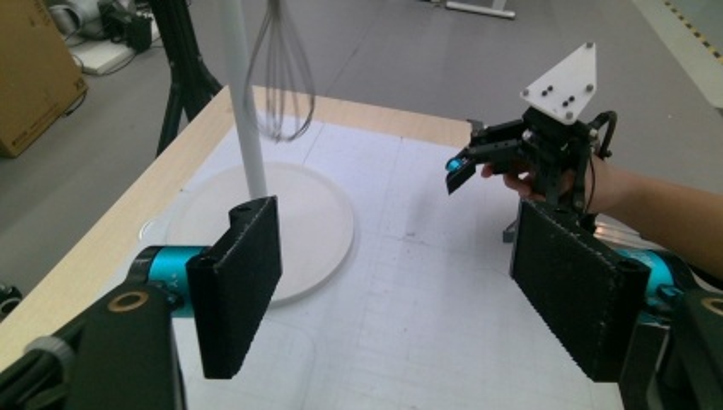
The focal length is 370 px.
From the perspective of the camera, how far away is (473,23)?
2.53 meters

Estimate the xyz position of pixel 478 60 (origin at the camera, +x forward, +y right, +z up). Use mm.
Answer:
(2148, 679, 841)

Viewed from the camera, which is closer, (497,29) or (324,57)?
(324,57)

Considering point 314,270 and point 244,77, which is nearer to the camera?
point 244,77

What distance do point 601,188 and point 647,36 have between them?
3090mm

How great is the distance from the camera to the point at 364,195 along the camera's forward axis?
481mm

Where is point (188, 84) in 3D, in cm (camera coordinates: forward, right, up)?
(128.3, -60.3, 42.0)

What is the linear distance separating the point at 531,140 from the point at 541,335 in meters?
0.19

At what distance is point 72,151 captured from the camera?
141.1 cm

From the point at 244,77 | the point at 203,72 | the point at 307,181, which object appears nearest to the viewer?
the point at 244,77

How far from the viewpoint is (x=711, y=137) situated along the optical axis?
178.1 cm

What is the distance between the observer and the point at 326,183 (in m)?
0.48

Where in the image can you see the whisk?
(278,77)

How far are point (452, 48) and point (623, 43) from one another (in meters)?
1.26

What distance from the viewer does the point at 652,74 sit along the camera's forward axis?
86.68 inches

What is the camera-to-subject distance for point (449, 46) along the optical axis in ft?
7.38

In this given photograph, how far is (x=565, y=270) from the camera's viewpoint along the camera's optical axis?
0.08 m

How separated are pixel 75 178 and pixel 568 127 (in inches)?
61.59
